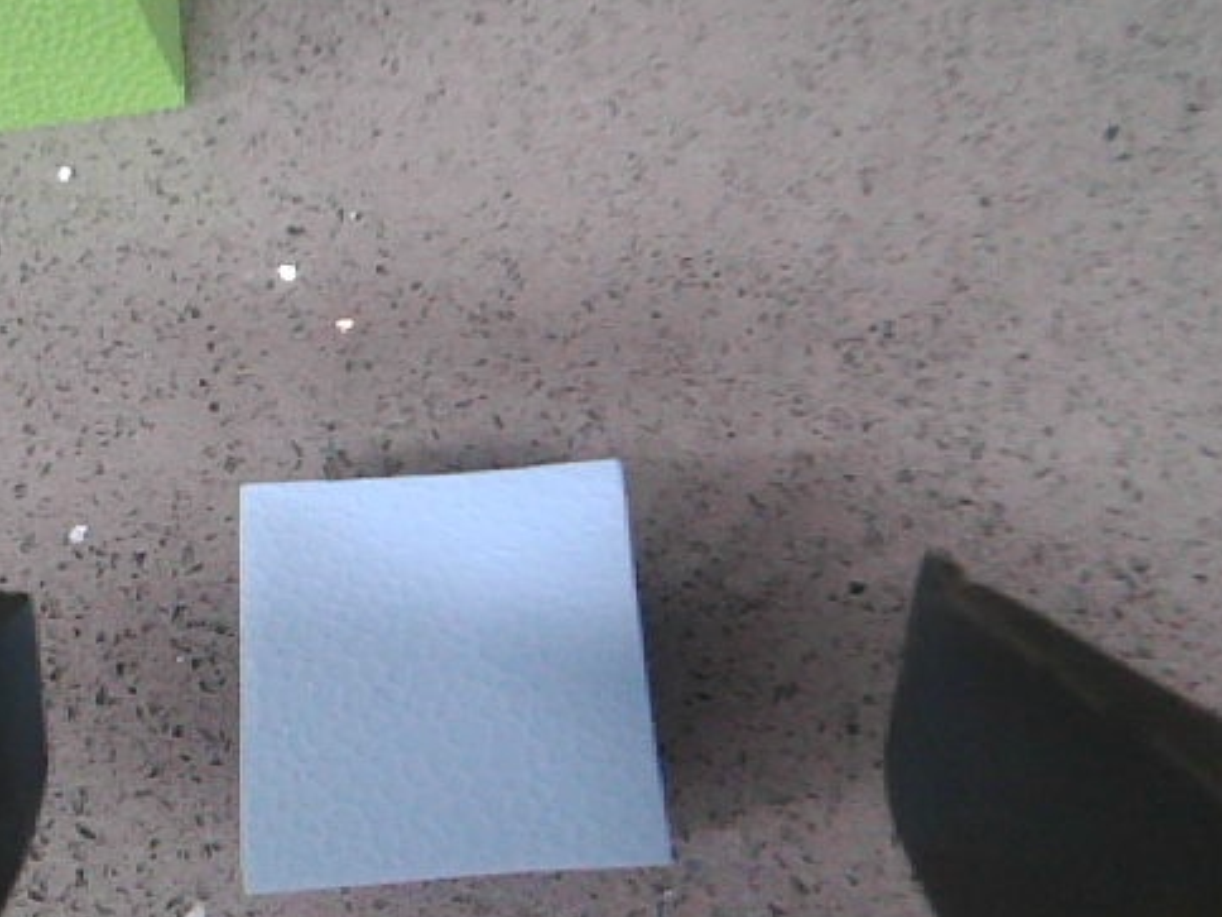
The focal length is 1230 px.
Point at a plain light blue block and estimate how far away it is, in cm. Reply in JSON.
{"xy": [445, 698], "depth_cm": 18.1}
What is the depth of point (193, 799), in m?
0.24
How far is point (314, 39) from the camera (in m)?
0.29
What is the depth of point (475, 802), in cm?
17.6
